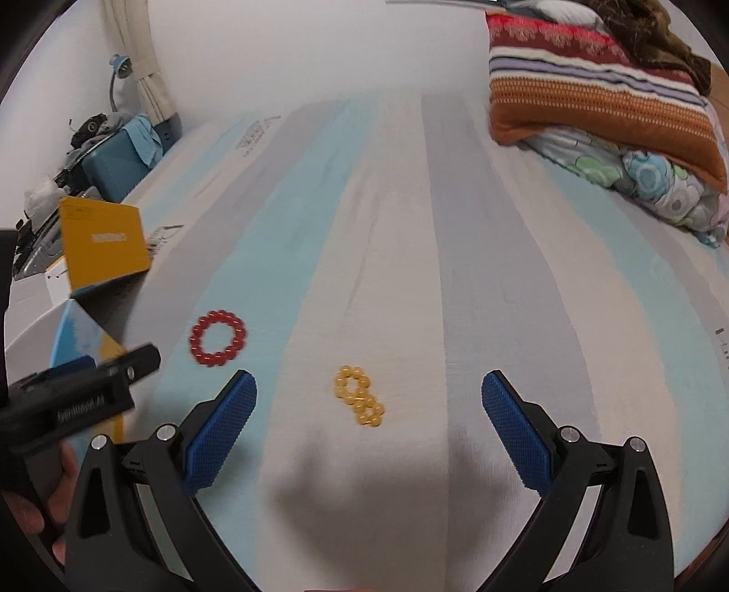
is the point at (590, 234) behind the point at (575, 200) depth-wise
no

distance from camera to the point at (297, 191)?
about 0.483 m

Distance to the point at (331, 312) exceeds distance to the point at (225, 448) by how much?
about 0.216 m

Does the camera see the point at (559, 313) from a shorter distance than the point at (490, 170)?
yes

